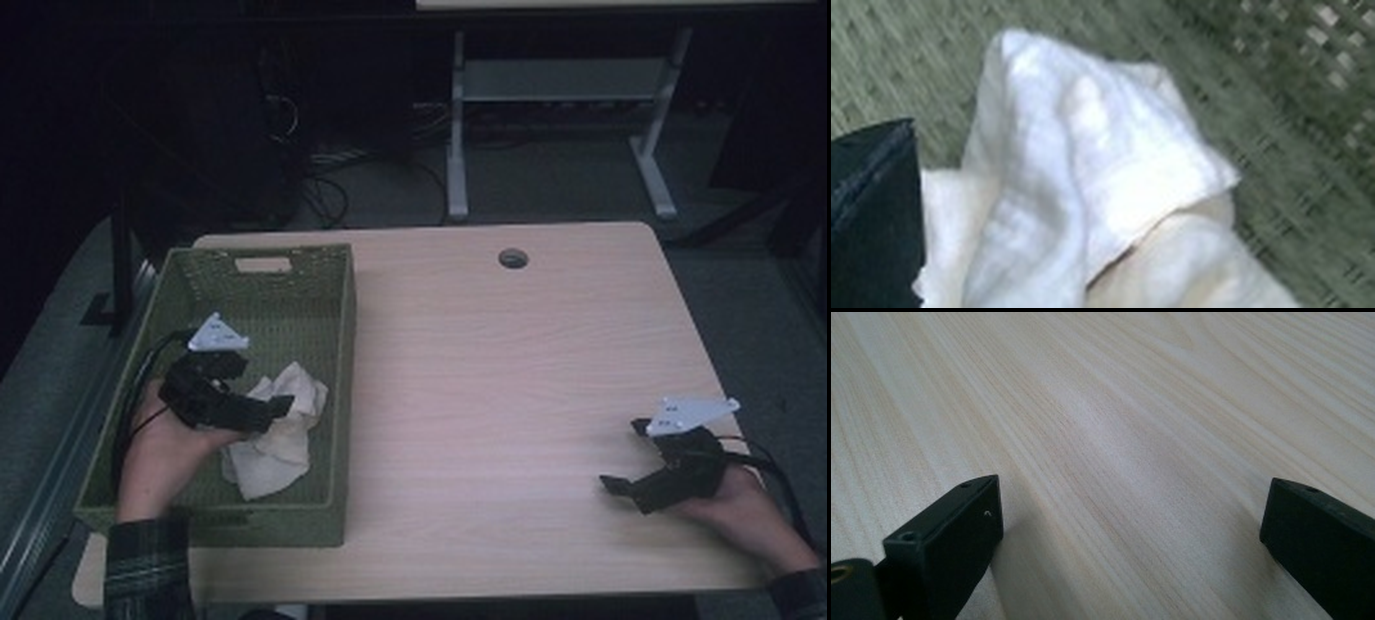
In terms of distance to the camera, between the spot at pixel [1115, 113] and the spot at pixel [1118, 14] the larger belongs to the spot at pixel [1118, 14].
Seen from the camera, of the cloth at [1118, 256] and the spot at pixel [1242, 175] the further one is the spot at pixel [1242, 175].
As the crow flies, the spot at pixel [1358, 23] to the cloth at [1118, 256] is 9 cm.
